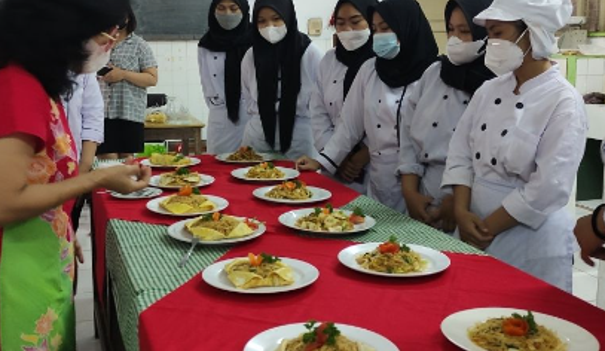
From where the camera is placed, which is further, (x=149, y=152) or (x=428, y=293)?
(x=149, y=152)

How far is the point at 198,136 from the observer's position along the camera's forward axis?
5.89m

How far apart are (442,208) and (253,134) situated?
146 centimetres

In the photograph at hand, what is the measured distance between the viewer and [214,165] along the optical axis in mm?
3181

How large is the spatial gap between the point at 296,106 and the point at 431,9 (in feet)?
15.0

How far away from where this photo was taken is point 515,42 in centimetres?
222

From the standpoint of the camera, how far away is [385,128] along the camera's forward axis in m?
2.97

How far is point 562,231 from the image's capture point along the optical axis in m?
2.24

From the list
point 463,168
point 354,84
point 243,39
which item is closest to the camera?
point 463,168

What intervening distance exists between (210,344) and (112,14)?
0.77m

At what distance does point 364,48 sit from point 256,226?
1546 millimetres

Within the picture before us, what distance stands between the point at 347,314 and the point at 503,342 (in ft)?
1.09

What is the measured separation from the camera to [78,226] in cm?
495

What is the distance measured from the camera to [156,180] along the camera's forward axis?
2738mm

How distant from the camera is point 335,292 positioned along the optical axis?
62.3 inches

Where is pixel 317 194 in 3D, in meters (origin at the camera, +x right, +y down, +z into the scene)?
(0.05, 0.07, 2.53)

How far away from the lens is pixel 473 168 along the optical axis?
240cm

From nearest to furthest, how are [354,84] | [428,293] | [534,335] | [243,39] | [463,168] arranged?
[534,335]
[428,293]
[463,168]
[354,84]
[243,39]

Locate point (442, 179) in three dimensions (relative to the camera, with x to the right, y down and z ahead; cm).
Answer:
(53, 1, 265)

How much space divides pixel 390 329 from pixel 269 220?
2.89 ft

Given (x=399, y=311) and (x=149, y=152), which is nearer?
(x=399, y=311)

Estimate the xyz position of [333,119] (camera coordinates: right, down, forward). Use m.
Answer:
(0.16, -0.29, 3.48)

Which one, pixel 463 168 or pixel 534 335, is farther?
pixel 463 168
